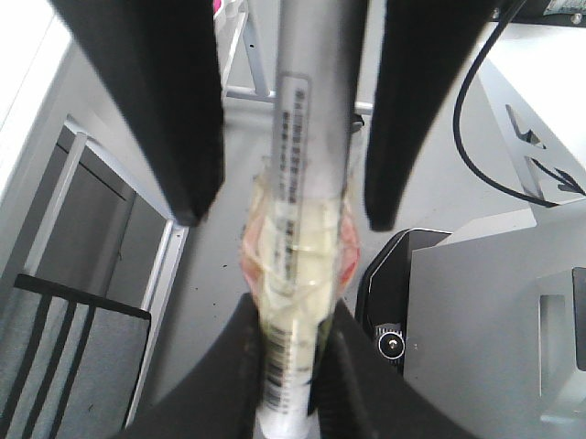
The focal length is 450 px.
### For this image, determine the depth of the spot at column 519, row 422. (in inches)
About 18.9 inches.

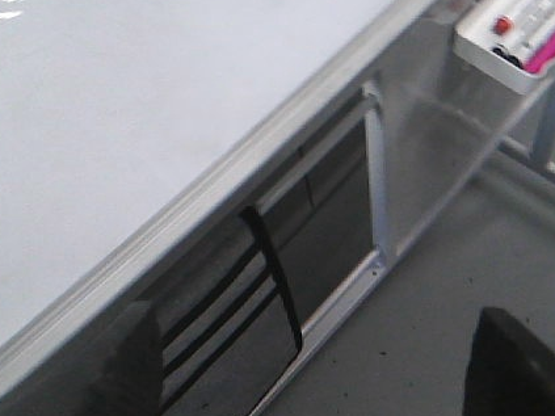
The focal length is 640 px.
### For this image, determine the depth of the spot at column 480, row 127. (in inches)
About 29.7 inches.

